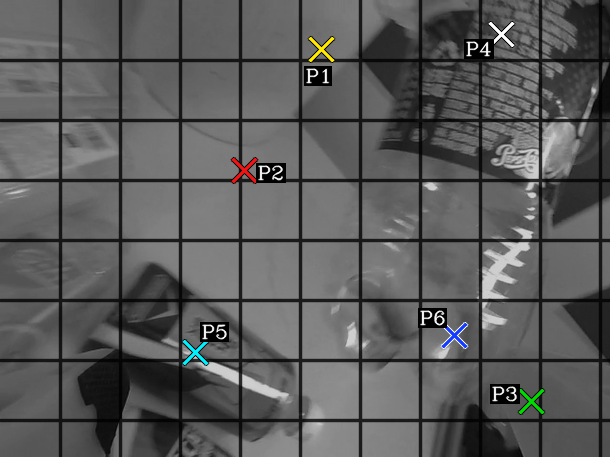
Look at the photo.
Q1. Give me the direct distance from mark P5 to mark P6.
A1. 17.9 cm

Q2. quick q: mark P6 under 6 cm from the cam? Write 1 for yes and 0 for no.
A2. 0

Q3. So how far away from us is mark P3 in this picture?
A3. 8.1 cm

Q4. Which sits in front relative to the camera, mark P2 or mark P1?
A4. Mark P1

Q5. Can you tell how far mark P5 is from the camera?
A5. 23.8 cm

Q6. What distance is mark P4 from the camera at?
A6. 10.1 cm

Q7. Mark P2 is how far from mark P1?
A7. 16.9 cm

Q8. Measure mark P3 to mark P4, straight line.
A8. 9.3 cm

